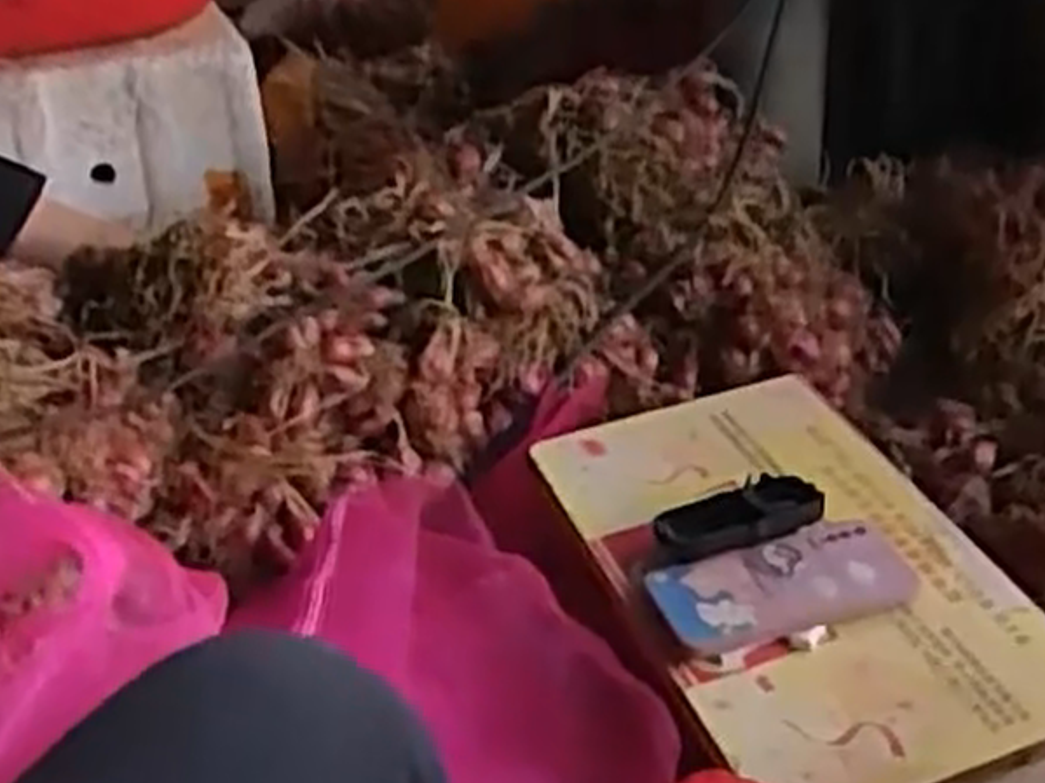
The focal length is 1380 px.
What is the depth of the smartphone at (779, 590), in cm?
88.0
